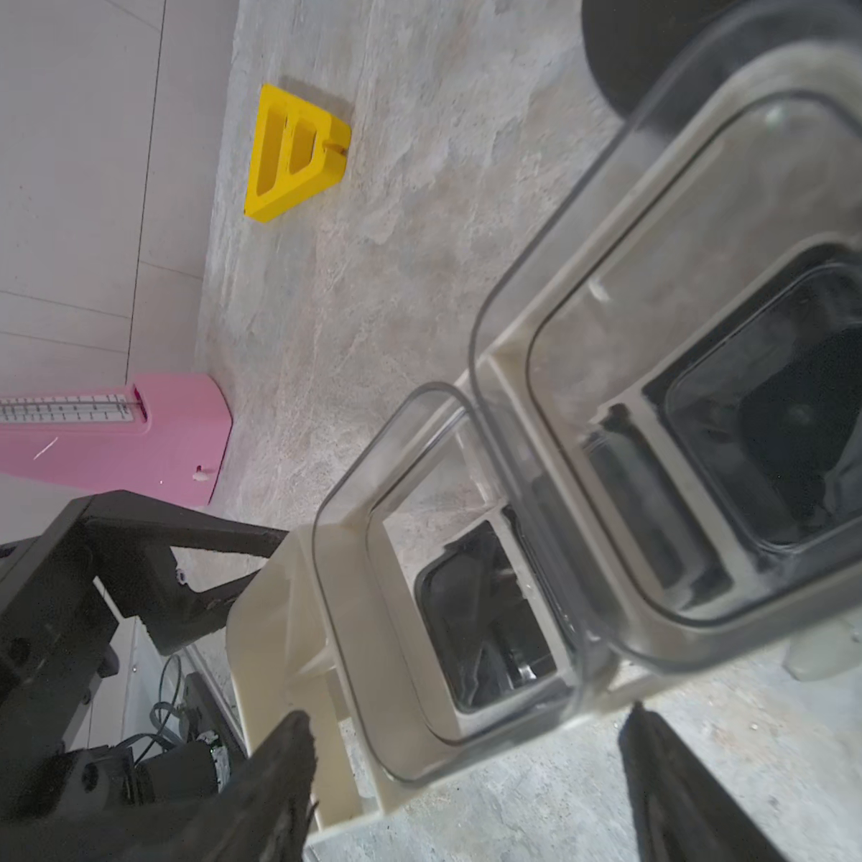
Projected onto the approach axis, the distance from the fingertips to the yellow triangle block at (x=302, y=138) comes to 37.3 centimeters.
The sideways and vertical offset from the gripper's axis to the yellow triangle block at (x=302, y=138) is 13.3 centimeters left and 12.6 centimeters up.
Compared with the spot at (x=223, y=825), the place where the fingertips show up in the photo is higher.
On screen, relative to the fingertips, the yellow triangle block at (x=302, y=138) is higher.
